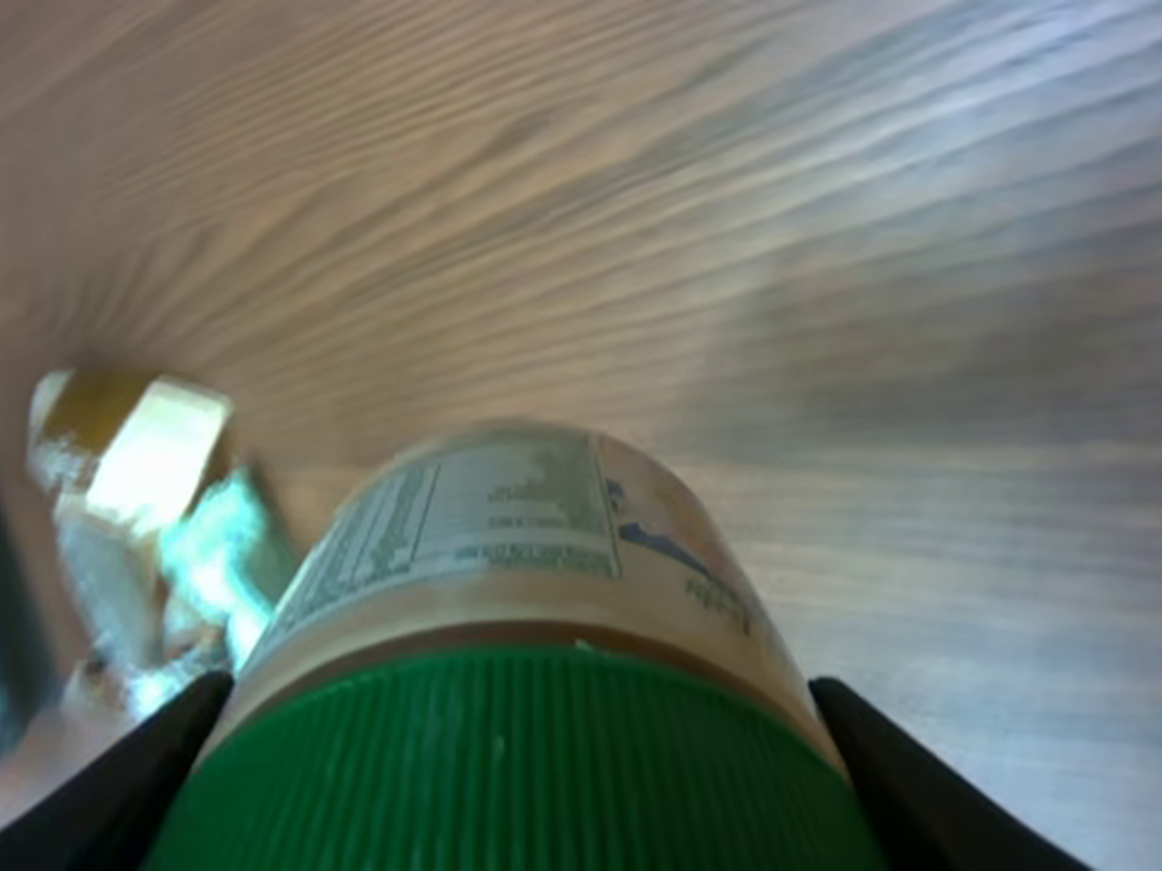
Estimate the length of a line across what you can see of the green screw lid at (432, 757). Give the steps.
True size ≈ 5.3 cm
Edges: (209, 758), (816, 756)
Apparent size = √((816 - 209)² + (758 - 756)²) = 607 px
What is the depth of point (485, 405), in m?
0.30
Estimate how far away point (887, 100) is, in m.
0.20
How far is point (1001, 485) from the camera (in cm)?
21.4
